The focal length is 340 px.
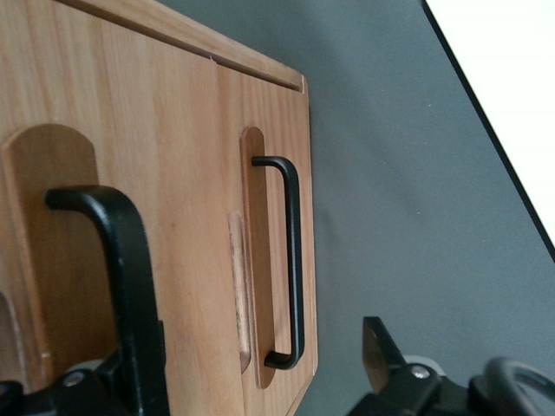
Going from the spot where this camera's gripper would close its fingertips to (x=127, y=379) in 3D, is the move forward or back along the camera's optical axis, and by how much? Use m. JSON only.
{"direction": "back", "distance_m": 0.046}

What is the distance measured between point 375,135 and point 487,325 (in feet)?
0.71

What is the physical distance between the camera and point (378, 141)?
334mm

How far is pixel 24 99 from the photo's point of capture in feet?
0.36

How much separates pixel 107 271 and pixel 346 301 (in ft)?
1.04

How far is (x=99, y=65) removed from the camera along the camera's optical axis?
0.13 m

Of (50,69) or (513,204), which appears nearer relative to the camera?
(50,69)

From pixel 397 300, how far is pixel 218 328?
21.8cm

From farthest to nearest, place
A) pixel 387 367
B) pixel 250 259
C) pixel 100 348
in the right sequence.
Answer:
pixel 250 259 > pixel 100 348 > pixel 387 367

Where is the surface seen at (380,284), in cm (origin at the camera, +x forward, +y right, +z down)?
(36.1, 10.7, 8.3)

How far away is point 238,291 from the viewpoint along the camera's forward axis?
0.24m

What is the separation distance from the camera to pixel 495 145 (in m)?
0.29

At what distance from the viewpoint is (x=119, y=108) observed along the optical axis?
0.14 meters

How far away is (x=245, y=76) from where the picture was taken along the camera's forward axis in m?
0.24

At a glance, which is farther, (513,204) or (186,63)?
(513,204)

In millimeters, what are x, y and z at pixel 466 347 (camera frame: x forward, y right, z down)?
(334, 187, 141)

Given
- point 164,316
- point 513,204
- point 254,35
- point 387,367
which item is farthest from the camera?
point 254,35

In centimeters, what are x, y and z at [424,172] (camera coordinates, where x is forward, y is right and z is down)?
(32.1, 13.8, -3.5)

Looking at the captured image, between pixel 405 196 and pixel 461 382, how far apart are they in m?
0.20

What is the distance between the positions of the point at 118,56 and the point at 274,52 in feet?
0.83

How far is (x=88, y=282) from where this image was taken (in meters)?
0.12

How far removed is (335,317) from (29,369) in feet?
1.07

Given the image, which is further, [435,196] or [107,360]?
[435,196]

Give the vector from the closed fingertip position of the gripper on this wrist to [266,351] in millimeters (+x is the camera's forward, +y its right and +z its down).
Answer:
(119, -3, 65)

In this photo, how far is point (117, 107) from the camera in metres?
0.14

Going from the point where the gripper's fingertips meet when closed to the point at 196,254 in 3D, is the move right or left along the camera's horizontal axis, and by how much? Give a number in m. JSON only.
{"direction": "left", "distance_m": 0.039}

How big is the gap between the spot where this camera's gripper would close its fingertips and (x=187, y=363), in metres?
0.06
